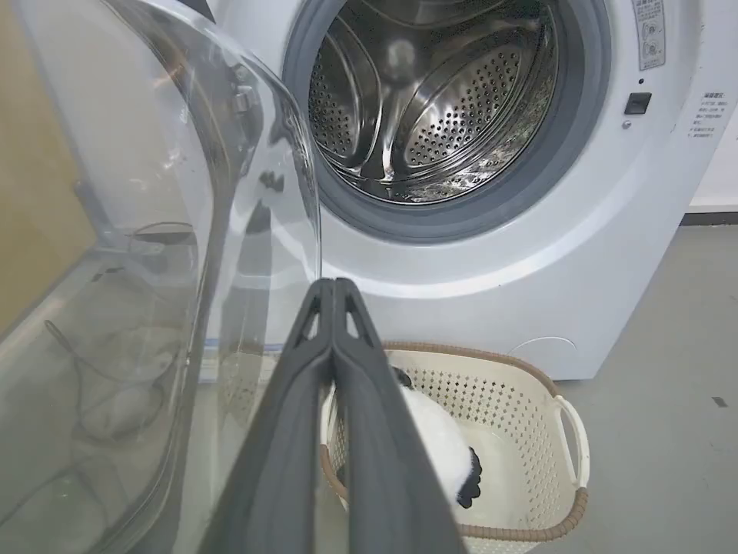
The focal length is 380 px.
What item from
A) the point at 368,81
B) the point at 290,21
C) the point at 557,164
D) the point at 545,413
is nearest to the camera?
the point at 290,21

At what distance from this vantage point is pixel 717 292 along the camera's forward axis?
2.872 ft

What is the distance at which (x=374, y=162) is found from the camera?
0.814 meters

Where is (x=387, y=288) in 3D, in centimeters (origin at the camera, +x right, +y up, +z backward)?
(2.6, -1.6, -53.3)

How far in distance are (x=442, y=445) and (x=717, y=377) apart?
59.1 centimetres

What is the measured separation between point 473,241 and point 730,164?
96.3cm

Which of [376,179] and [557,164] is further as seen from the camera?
[376,179]

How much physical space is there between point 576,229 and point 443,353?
0.244 meters

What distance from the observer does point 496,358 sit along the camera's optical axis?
1.818ft

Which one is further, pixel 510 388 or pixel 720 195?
pixel 720 195

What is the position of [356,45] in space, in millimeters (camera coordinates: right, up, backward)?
(-23, 422, -667)

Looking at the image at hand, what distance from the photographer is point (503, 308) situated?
0.551 m

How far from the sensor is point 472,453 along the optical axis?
0.522 meters

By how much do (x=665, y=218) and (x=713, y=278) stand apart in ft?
2.118

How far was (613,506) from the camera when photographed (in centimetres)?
53.8

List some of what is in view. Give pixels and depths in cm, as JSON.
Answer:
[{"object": "cream basket", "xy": [568, 462], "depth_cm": 44.4}, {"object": "white washing machine", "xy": [543, 270], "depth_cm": 50.9}]

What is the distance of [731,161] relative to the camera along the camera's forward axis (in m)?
0.974

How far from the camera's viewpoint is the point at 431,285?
1.762ft
